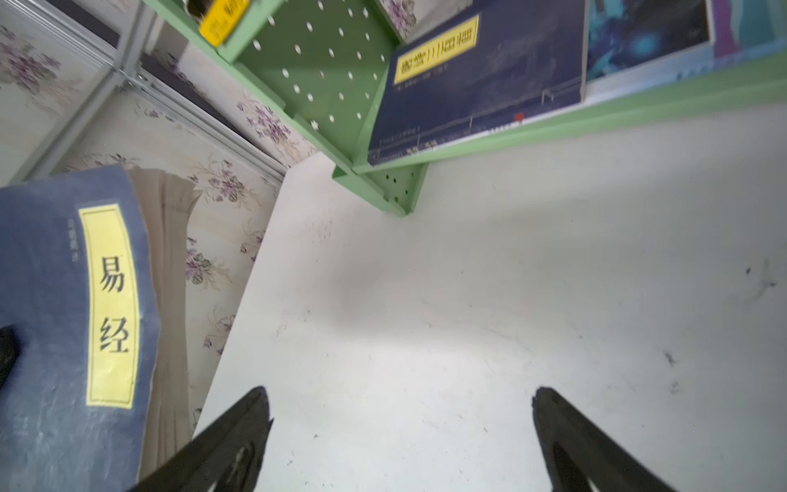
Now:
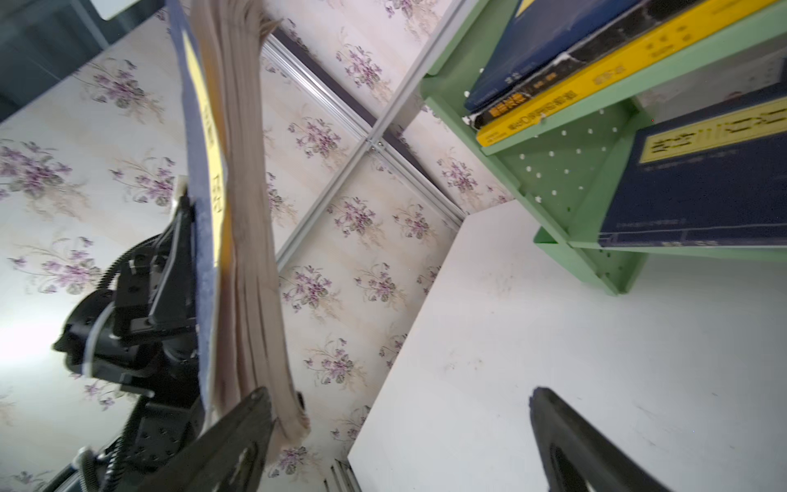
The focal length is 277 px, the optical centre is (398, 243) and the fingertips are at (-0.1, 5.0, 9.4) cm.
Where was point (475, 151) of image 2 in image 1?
[213, 56]
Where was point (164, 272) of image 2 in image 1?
out of view
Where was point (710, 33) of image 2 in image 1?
out of view
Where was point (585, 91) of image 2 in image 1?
out of view
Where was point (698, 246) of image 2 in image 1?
[428, 149]
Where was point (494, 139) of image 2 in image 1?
[219, 32]
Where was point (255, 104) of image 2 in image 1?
out of view
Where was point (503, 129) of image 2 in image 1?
[221, 15]
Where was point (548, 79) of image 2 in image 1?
out of view
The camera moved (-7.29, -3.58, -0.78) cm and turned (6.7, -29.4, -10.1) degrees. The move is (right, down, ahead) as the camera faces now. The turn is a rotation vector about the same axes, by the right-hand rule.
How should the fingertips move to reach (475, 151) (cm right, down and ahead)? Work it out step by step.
Same point in image 1: (213, 56)
Lens distortion: small
Corrected for the turn = (213, 56) rotated by (-6.7, 29.4, 10.1) degrees = (406, 110)
Shift in x = 406 − 475 = -69 px
Pixels from centre = 406 − 398 = 8 px
Depth = (focal length × move right − pixels from centre × move ahead) ÷ shift = (277 × (-7.29) − 8 × (-0.78)) ÷ (-69) = (-2019.33 − (-6.24)) ÷ (-69) = -2013.09 ÷ (-69) = 29.2 cm
Right of the camera ≈ 8.1 cm
Down from the camera ≈ -9.1 cm
Offset = (right, down, depth) − fingertips = (8.1, -9.1, 29.2) − (-0.1, 5.0, 9.4) = (8.2, -14.1, 19.8) cm
Would the fingertips close on that exact spot? no
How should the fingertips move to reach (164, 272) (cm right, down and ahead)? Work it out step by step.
Same point in image 1: out of view, so can't triangulate
Depth by eye ≈ 19.0 cm
Right of the camera ≈ -16.2 cm
Down from the camera ≈ 1.8 cm
Offset = (right, down, depth) − fingertips = (-16.2, 1.8, 19.0) − (-0.1, 5.0, 9.4) = (-16.1, -3.2, 9.6) cm
Would the fingertips close on that exact spot? no
